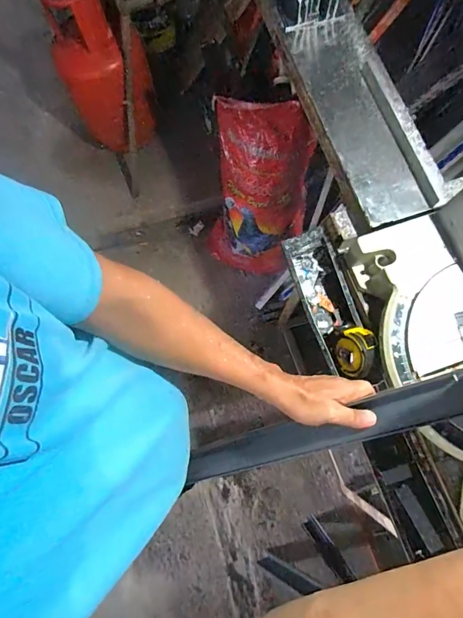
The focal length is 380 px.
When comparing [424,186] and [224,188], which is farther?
[224,188]

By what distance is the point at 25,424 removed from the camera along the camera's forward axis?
23.3 cm

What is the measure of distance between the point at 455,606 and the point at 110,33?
4.725ft

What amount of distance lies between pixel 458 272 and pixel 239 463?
43.9cm

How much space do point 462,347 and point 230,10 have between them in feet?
4.192

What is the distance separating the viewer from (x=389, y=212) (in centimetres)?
61.1

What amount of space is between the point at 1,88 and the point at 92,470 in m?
1.649

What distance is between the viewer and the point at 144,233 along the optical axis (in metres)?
1.567

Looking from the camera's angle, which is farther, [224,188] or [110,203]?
[110,203]

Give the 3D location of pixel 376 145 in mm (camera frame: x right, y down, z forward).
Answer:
(242, -273, 638)

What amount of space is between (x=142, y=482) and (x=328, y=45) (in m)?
0.764

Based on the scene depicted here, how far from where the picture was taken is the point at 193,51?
133.6cm

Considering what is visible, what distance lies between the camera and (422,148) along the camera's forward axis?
0.635 meters

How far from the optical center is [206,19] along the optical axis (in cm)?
125.9

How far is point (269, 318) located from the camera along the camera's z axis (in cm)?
143.6

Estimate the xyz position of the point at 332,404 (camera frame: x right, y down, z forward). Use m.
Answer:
(0.123, 0.116, 0.465)

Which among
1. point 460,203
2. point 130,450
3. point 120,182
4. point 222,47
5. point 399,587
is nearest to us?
point 399,587

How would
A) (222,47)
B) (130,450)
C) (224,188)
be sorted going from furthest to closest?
1. (222,47)
2. (224,188)
3. (130,450)

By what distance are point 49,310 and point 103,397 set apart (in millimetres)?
102

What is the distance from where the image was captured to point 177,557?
1293 millimetres

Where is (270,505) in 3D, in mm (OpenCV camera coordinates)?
(133, 677, 1314)

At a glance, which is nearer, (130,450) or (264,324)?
(130,450)

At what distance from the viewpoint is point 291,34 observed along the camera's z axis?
2.263 feet
